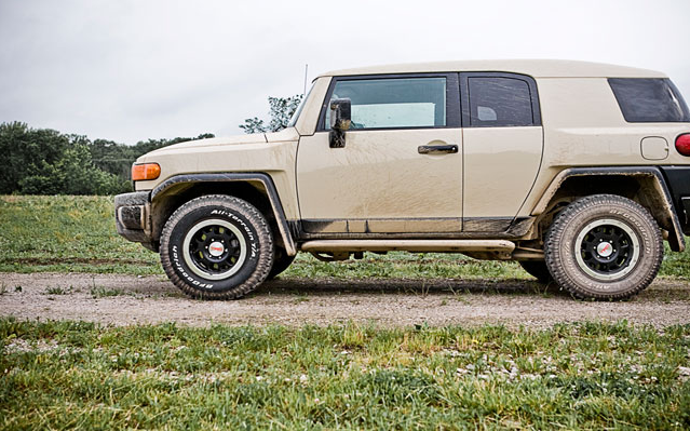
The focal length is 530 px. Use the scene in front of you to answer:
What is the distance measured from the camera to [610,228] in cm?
503

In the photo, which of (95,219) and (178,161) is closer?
(178,161)

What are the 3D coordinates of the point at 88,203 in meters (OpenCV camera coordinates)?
(-9.56, -0.44, 20.08)

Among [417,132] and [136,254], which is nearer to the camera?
[417,132]

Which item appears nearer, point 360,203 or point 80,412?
point 80,412

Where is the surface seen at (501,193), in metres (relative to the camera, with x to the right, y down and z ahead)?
(1.48, -0.20, 4.99)

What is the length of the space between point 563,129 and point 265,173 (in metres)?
2.86

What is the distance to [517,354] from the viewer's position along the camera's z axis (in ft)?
9.82

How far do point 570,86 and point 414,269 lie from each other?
358 centimetres

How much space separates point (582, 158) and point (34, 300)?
17.4ft

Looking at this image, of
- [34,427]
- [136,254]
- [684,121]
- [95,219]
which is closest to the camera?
[34,427]

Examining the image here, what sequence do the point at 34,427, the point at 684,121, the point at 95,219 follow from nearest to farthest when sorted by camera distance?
the point at 34,427 → the point at 684,121 → the point at 95,219

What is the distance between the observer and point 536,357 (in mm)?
2933

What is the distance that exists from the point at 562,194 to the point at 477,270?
8.76 feet

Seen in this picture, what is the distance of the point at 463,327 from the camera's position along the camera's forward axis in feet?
12.1

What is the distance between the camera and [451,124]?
5.03 meters

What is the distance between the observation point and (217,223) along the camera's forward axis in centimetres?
526

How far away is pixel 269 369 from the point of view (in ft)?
8.93

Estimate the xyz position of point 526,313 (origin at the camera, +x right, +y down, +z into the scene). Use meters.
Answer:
(1.49, 0.81, 4.33)

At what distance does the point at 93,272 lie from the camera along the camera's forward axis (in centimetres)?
768

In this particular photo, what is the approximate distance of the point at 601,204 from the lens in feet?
16.2

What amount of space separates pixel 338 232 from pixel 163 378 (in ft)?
9.23

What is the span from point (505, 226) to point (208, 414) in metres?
3.65
